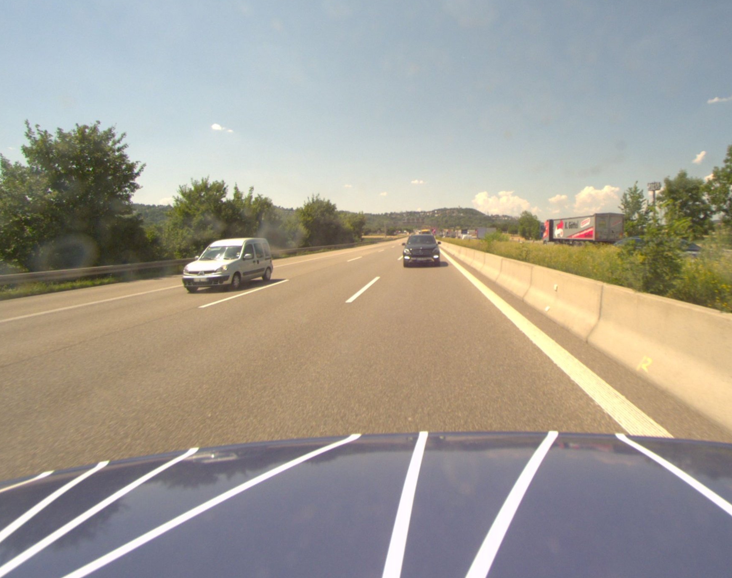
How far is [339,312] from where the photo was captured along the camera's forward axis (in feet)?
30.0

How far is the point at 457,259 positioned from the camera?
25.5m

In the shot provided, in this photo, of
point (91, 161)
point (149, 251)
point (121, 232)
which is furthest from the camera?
point (149, 251)

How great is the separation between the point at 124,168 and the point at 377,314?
20770mm

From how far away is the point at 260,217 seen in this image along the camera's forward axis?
136 ft

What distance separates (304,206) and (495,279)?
1905 inches

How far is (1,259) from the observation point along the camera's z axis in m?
18.5

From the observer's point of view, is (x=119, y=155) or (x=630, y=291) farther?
(x=119, y=155)

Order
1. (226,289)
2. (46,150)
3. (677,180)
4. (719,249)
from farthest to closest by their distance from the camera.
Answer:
1. (677,180)
2. (46,150)
3. (226,289)
4. (719,249)

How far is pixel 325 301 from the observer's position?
35.5 feet

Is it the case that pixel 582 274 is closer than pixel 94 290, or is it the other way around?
pixel 582 274

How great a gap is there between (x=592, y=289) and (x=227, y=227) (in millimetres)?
31083

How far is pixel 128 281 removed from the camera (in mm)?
19421

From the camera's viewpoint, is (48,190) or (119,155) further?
(119,155)

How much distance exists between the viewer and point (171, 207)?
30232 mm

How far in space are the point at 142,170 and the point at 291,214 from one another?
29.3 m

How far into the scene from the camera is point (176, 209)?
32.4 meters

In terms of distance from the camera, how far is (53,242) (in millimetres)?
19108

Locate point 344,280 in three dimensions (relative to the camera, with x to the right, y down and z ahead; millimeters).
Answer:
(-761, -404, 15998)

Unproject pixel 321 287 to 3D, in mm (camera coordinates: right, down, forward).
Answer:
(-1452, -100, 14005)

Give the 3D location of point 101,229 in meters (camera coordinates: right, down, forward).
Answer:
(-12.83, -3.11, 21.01)

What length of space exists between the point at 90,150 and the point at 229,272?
12992 millimetres

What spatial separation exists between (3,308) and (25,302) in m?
1.07
